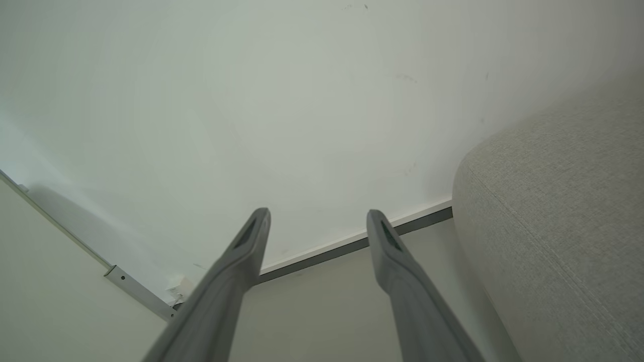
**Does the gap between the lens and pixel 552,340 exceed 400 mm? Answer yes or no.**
No.

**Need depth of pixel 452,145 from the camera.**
63 cm.

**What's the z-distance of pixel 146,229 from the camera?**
86 cm.

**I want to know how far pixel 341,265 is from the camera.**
83 cm.

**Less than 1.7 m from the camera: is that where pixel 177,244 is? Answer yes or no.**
Yes.

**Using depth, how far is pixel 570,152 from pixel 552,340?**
20 cm.

